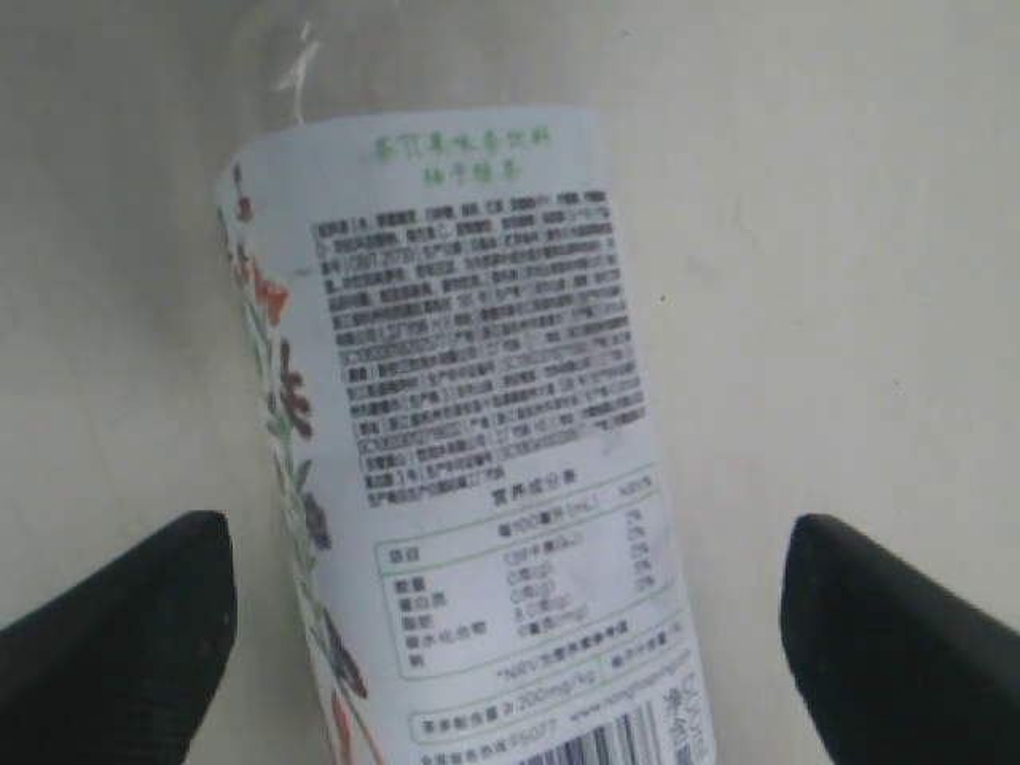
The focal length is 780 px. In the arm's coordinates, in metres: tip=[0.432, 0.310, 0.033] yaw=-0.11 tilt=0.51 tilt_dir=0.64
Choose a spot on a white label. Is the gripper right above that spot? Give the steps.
White label: at (426, 262)
Where the gripper would land: (503, 559)
Offset right in the image: about -0.015 m
Offset up in the image: about 0.044 m
Image right, in the arm's axes = (cos(yaw), sin(yaw)) = (cos(-0.11), sin(-0.11)) = (0.994, -0.110)
Image up, in the arm's axes = (-sin(yaw), cos(yaw)) = (0.110, 0.994)
Move = offset right * image right + offset up * image up = -0.015 * (0.994, -0.110) + 0.044 * (0.110, 0.994) = (-0.010, 0.045) m
Target = tip + move = (0.432, 0.310) + (-0.010, 0.045) = (0.422, 0.355) m
Distance to move = sqrt((-0.010)^2 + 0.045^2) = 0.046 m
Lined up (within 0.02 m)? 0.046 >= 0.02, so no
